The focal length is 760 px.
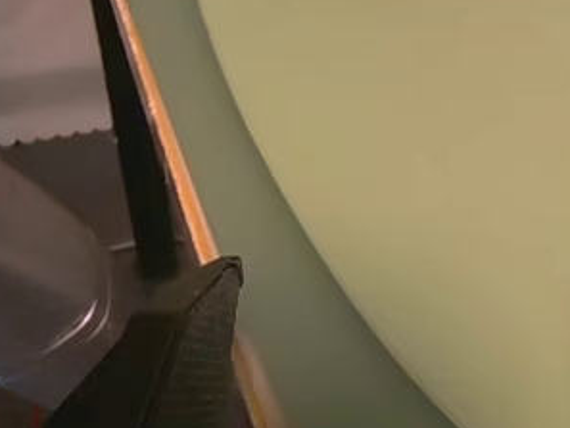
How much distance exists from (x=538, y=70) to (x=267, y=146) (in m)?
0.091

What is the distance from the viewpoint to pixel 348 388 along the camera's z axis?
0.147 meters

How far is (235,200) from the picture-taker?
18.4 centimetres

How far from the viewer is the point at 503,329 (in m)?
0.157

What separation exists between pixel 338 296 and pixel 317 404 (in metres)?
0.027

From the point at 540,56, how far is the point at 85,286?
0.325 meters

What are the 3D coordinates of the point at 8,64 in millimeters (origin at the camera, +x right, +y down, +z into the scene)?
(-418, -229, 1234)

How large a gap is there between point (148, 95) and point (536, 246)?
0.111 m

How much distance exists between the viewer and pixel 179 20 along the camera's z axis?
23.6 centimetres

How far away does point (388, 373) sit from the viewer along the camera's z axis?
0.150 m

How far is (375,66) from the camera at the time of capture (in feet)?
0.728

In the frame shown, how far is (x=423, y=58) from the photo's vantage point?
226 mm

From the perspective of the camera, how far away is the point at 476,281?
0.167 m

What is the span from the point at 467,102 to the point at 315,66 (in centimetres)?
4.5

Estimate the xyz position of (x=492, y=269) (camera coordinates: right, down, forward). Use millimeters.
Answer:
(48, 13, 169)

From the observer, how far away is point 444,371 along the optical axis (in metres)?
0.150

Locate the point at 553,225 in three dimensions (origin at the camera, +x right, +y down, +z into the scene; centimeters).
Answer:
(6.6, 0.3, 17.9)

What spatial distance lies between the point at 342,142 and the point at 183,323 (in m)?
0.104
